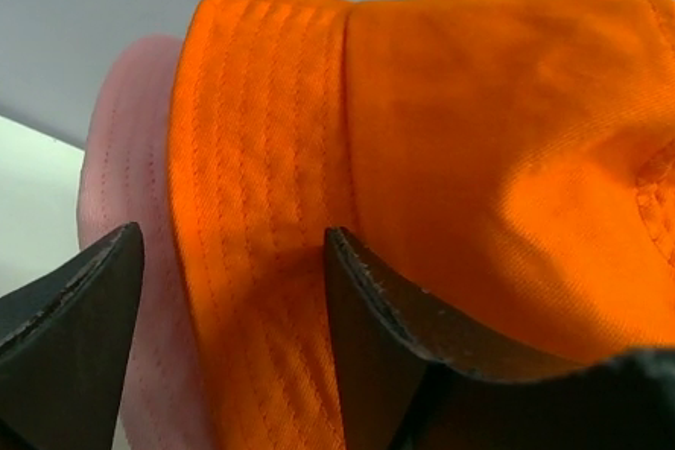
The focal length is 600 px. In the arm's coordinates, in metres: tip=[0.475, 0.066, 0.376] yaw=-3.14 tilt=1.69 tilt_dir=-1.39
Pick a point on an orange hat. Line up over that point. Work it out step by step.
Orange hat: pixel (534, 151)
Where the gripper would land: (235, 235)
Gap right in the image: about 0.009 m
Gap up in the image: about -0.005 m (as if seen from straight overhead; perspective puts the point's pixel above the landing spot)
Image right, in the arm's axes = (cos(yaw), sin(yaw)) = (cos(-3.14), sin(-3.14)) = (-1.000, -0.002)
Image up, in the arm's axes = (-sin(yaw), cos(yaw)) = (0.002, -1.000)
Move = gap right * image right + gap up * image up = 0.009 * (-1.000, -0.002) + (-0.005) * (0.002, -1.000) = (-0.009, 0.005) m
Target = tip + move = (0.475, 0.066) + (-0.009, 0.005) = (0.466, 0.071) m
Length of the move = sqrt((-0.009)^2 + 0.005^2) = 0.010 m
Lined up already (within 0.02 m)? 0.010 < 0.02, so yes
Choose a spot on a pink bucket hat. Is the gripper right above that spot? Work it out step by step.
Pink bucket hat: pixel (164, 417)
Where the gripper would land: (235, 235)
Gap right in the image: about 0.009 m (as if seen from straight overhead; perspective puts the point's pixel left of the landing spot)
Gap up in the image: about -0.038 m
Image right, in the arm's axes = (cos(yaw), sin(yaw)) = (cos(-3.14), sin(-3.14)) = (-1.000, -0.002)
Image up, in the arm's axes = (-sin(yaw), cos(yaw)) = (0.002, -1.000)
Move = gap right * image right + gap up * image up = 0.009 * (-1.000, -0.002) + (-0.038) * (0.002, -1.000) = (-0.009, 0.038) m
Target = tip + move = (0.475, 0.066) + (-0.009, 0.038) = (0.466, 0.104) m
Length of the move = sqrt((-0.009)^2 + 0.038^2) = 0.039 m
Lined up (within 0.02 m)? 0.039 >= 0.02, so no
